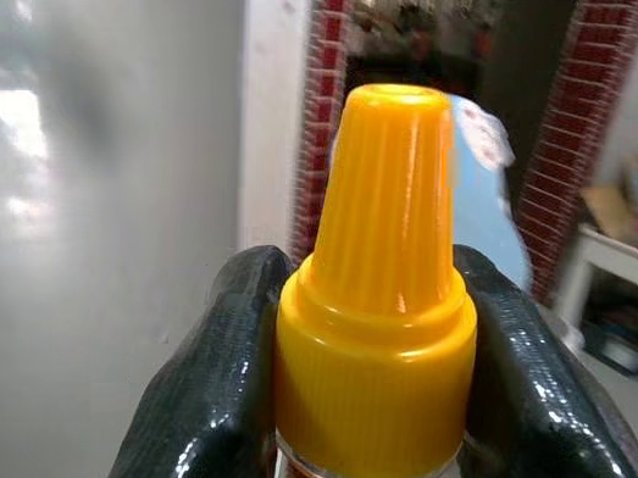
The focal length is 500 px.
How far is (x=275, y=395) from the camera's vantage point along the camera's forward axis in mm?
73

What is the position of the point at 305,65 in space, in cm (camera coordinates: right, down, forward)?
(-2.5, -33.0, 94.2)

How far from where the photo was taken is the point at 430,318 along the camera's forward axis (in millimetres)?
64

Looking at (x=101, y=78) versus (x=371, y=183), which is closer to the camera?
(x=371, y=183)

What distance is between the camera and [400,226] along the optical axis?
0.203 feet

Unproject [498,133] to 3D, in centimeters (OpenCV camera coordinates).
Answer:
(37.3, -22.0, 102.6)

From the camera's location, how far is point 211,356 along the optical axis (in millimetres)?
63

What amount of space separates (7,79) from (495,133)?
90.4cm

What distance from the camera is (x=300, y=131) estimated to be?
99.3 centimetres

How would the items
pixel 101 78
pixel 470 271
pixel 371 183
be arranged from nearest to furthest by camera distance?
pixel 371 183, pixel 470 271, pixel 101 78

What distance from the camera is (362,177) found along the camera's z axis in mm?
62

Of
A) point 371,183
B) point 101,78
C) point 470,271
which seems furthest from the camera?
point 101,78

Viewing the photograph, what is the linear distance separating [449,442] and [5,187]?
0.38 meters

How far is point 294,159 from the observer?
1.01m

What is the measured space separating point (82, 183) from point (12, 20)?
118mm

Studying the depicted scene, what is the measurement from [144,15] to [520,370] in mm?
384

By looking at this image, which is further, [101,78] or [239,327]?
[101,78]

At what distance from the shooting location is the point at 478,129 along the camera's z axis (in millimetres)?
994

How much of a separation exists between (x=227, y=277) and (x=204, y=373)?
24 mm

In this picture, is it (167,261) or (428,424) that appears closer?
(428,424)

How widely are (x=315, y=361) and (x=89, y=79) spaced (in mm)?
364

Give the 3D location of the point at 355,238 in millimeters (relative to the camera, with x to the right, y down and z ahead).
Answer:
(5, 0, 63)

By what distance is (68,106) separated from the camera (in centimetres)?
36.1
